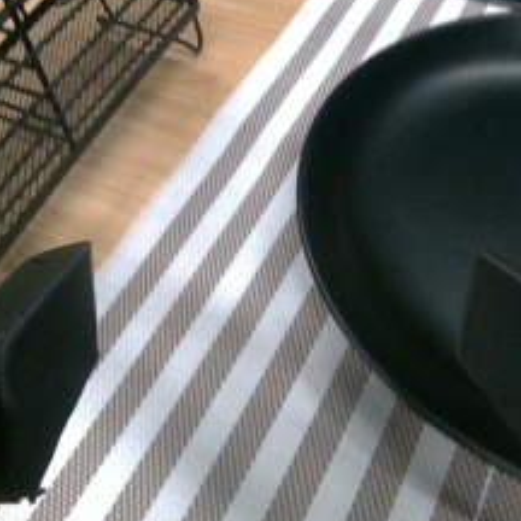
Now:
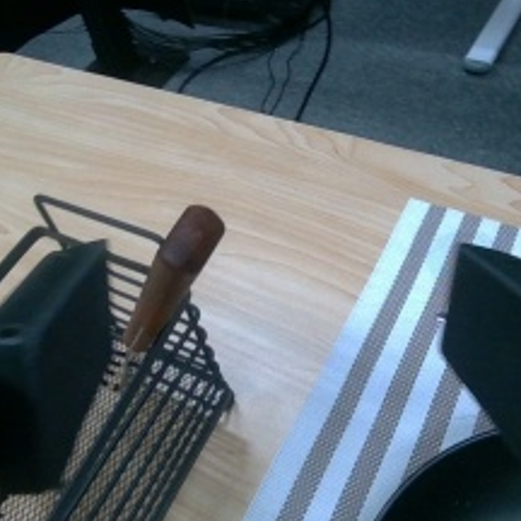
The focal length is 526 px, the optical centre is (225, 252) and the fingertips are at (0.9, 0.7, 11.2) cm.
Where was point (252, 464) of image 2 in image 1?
[219, 90]
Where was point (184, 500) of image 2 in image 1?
[149, 118]
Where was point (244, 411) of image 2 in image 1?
[214, 56]
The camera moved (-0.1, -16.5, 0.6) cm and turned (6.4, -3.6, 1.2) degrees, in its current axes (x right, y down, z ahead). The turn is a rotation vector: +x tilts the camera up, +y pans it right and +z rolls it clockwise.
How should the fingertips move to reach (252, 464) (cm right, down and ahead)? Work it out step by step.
In image 1: (219, 90)
Lens distortion: small
Corrected for the turn = (219, 90) rotated by (-6.4, 3.6, -1.2) degrees = (249, 152)
Parallax in y = 152 - 464 = -312 px
Pixels from centre = 152 - 252 = -100 px
Depth = (focal length · move down - pixels from centre · move ahead) / parallax = (526 · (-16.5) - (-100) · 0.6) / (-312) = (-8679 - (-60)) / (-312) = -8619 / (-312) = 27.6 cm
Right of the camera = (x - centre x) · depth / focal length = (252 - 225) · 27.6 / 526 = 1.4 cm
Down from the camera = (y - centre y) · depth / focal length = (464 - 252) · 27.6 / 526 = 11.1 cm
Offset = (right, down, depth) - fingertips = (1.4, 11.1, 27.6) - (0.9, 0.7, 11.2) = (0.5, 10.4, 16.4) cm
Between the fingers? no
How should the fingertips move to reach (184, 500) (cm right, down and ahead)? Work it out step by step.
In image 1: (149, 118)
Lens distortion: small
Corrected for the turn = (149, 118) rotated by (-6.4, 3.6, -1.2) degrees = (182, 181)
Parallax in y = 181 - 500 = -319 px
Pixels from centre = 181 - 252 = -71 px
Depth = (focal length · move down - pixels from centre · move ahead) / parallax = (526 · (-16.5) - (-71) · 0.6) / (-319) = (-8679 - (-42.6)) / (-319) = -8636.4 / (-319) = 27.1 cm
Right of the camera = (x - centre x) · depth / focal length = (184 - 225) · 27.1 / 526 = -2.1 cm
Down from the camera = (y - centre y) · depth / focal length = (500 - 252) · 27.1 / 526 = 12.8 cm
Offset = (right, down, depth) - fingertips = (-2.1, 12.8, 27.1) - (0.9, 0.7, 11.2) = (-3.0, 12.1, 15.9) cm
Between the fingers? no
